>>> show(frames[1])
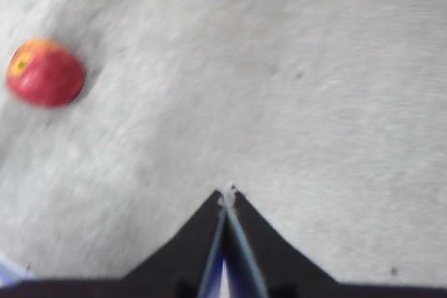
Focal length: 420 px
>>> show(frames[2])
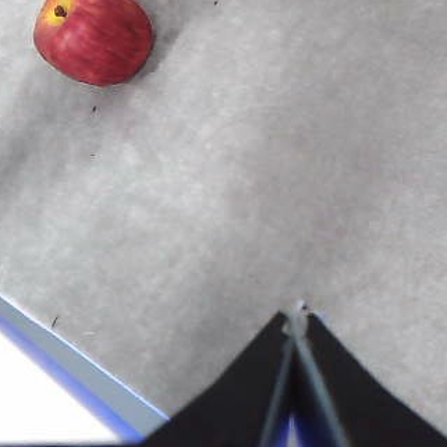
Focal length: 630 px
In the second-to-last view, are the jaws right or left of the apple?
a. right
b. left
a
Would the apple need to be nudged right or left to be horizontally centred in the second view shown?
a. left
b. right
b
